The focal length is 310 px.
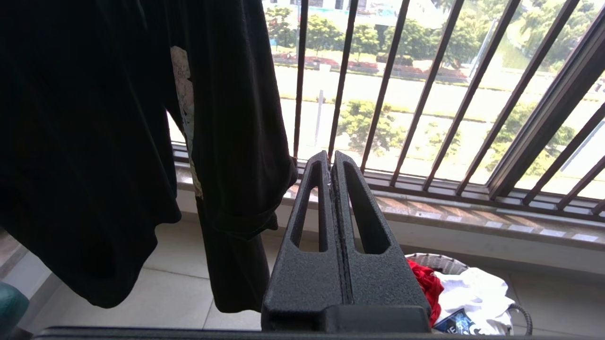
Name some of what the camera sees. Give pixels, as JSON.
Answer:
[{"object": "red garment", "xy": [425, 283]}]

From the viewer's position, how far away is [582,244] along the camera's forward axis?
1.120 metres

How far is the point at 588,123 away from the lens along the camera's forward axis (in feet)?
3.043

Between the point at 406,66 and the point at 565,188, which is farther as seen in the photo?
the point at 565,188

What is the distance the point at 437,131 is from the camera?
1047mm

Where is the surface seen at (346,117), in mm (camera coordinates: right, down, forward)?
(147, -195, 1049)

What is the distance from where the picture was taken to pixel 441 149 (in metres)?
1.051

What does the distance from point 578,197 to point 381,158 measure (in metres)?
0.762

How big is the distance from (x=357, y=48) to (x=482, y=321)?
2.710ft

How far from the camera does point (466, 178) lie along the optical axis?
1.116 m

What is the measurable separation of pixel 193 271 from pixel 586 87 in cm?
145.5

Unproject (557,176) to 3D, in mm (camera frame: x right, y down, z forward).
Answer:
(930, 10, 1110)

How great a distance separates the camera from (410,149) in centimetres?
111.9

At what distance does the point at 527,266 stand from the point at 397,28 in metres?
1.136

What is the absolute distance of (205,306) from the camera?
1.142m

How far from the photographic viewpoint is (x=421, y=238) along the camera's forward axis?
1.242 metres

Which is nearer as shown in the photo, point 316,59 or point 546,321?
point 316,59
